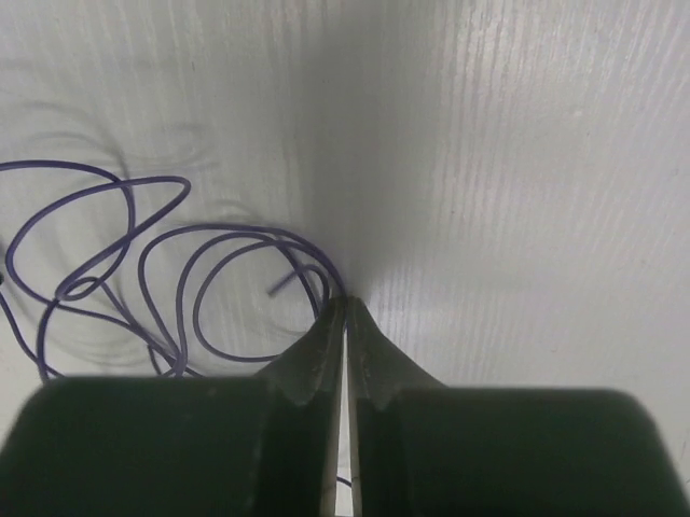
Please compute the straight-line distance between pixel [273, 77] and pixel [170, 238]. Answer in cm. ~6.4 centimeters
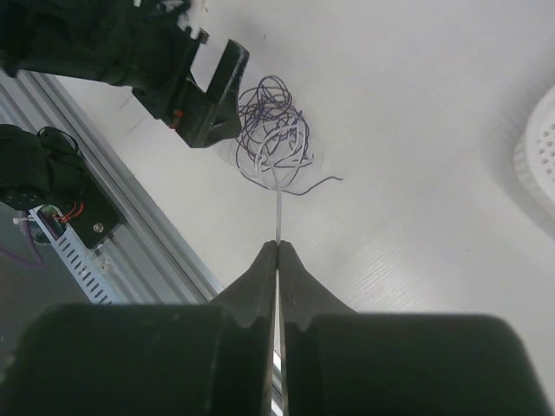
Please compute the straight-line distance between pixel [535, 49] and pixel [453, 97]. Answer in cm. ~10.7 centimeters
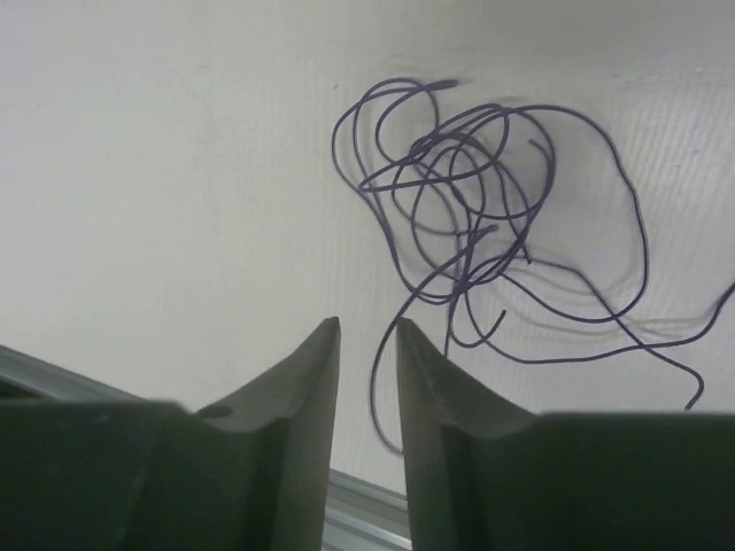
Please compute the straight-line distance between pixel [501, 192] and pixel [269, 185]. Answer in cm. ~13.4 centimeters
